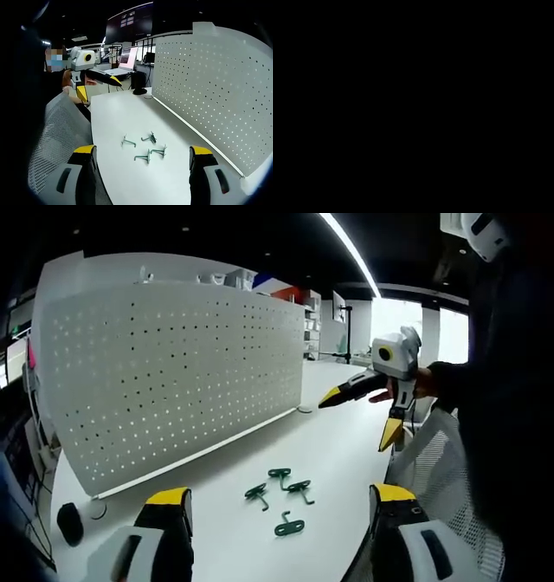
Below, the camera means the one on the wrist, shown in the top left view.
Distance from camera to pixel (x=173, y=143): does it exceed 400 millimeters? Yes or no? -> No.
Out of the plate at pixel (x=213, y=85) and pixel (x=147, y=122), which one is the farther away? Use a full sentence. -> Of the pair the plate at pixel (x=213, y=85) and pixel (x=147, y=122), the one farther out is pixel (x=147, y=122).
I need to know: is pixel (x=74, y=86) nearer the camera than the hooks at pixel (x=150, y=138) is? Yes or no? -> Yes.
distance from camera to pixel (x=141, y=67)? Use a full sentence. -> Measured from the camera, pixel (x=141, y=67) is 275.4 centimeters away.
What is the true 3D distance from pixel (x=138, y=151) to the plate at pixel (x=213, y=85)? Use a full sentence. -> Measured point to point, pixel (x=138, y=151) and the plate at pixel (x=213, y=85) are 31.4 centimeters apart.
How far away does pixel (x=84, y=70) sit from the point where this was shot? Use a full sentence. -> Along the camera's viewing axis, pixel (x=84, y=70) is 19.2 centimeters out.
